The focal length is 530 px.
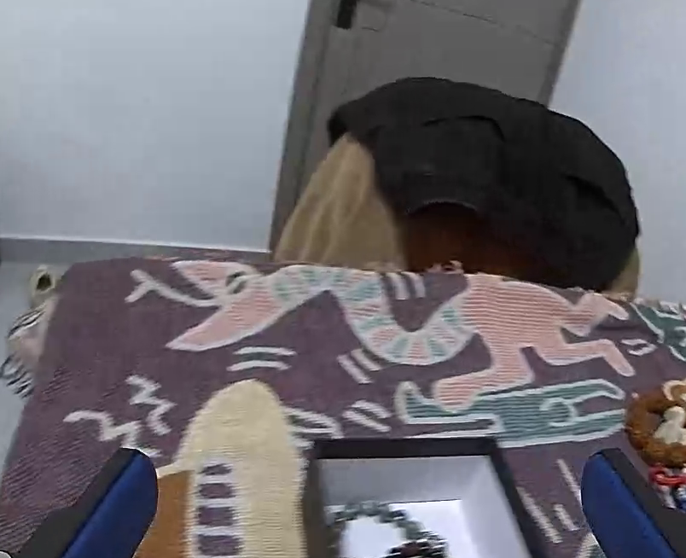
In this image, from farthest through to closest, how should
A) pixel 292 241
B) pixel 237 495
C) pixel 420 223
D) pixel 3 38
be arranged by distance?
pixel 3 38 → pixel 292 241 → pixel 420 223 → pixel 237 495

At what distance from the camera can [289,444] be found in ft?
1.044

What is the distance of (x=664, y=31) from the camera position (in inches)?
45.02

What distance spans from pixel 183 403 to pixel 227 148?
141.2 centimetres

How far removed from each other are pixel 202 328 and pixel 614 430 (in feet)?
1.128

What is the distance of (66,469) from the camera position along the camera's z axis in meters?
0.257

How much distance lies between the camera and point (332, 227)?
667 millimetres

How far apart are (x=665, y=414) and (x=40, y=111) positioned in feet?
5.687

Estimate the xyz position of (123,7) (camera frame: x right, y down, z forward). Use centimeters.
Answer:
(-65.4, -80.6, 130.8)

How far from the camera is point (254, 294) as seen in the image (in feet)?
1.425

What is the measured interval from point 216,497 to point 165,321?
0.539 feet

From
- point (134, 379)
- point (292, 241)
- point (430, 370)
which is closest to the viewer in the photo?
point (134, 379)

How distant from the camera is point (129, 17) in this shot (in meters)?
1.329

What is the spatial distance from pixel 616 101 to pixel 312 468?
1537mm

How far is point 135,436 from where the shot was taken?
29.4 cm

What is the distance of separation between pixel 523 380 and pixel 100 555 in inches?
15.46

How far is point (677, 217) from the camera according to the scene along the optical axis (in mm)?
1143

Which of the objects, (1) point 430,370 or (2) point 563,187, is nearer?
(1) point 430,370

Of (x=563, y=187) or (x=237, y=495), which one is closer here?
(x=237, y=495)

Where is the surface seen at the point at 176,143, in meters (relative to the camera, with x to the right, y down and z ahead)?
(-0.531, -0.431, 1.577)

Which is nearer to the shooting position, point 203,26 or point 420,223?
point 420,223

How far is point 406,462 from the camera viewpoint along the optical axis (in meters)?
0.267

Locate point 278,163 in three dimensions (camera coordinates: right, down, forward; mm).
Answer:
(-212, -378, 1685)
